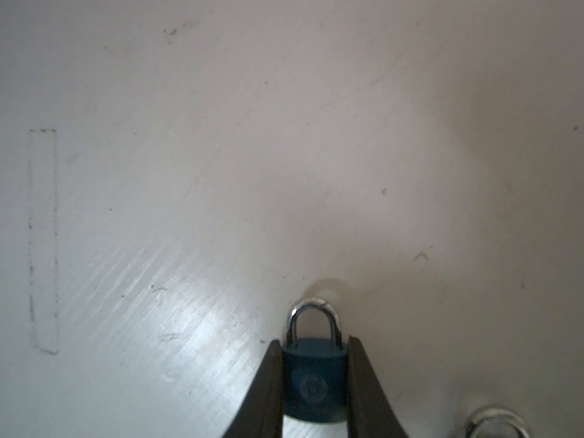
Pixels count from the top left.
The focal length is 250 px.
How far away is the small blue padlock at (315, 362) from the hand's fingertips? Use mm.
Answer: 11mm.
